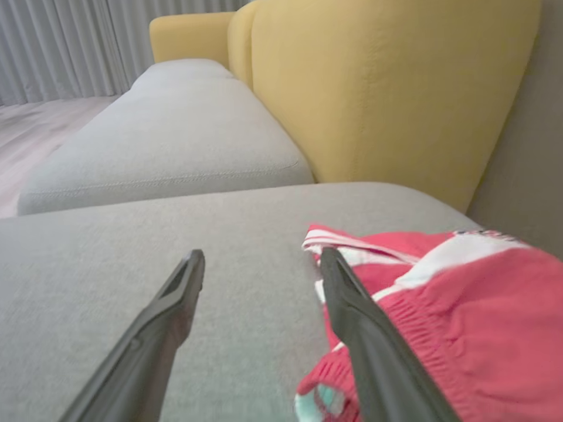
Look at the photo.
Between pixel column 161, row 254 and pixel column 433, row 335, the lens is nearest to pixel column 433, row 335.
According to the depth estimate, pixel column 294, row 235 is two hundred eighty millimetres from the camera.
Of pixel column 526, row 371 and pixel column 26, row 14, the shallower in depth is pixel column 526, row 371.
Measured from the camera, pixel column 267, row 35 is one thousand thirty-seven millimetres away.
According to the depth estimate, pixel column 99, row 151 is five hundred forty millimetres from the camera.
